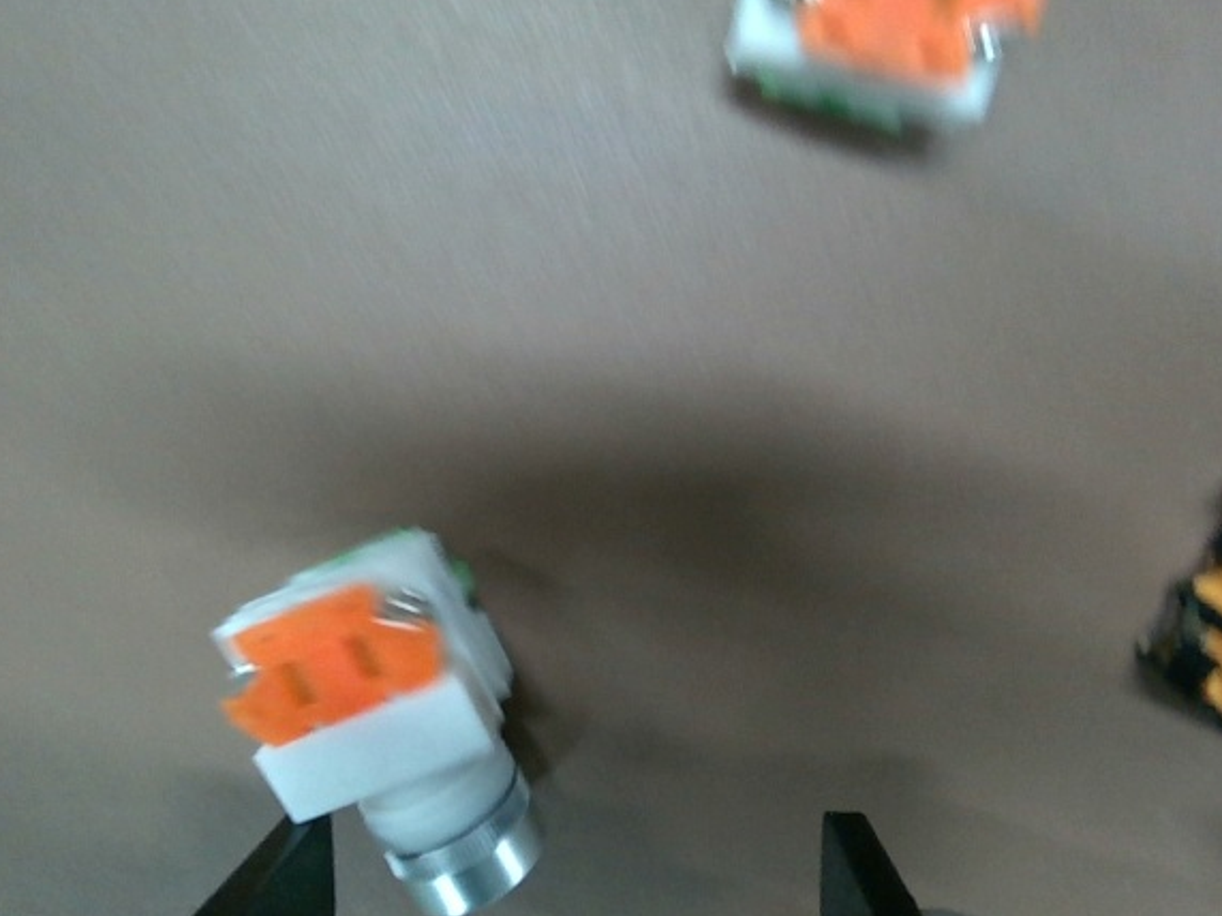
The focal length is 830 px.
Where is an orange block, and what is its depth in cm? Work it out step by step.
Position in the image: (328, 658)
Edges: (223, 702), (425, 620)
Size in the image = √((425 − 223)² + (702 − 620)²) = 218 px
Real size ≈ 3.4 cm
Depth = focal length × real size / size in the image = 830 × 3.4 / 218 = 12.9 cm
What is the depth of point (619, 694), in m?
0.164
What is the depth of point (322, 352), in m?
0.143
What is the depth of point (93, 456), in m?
0.147
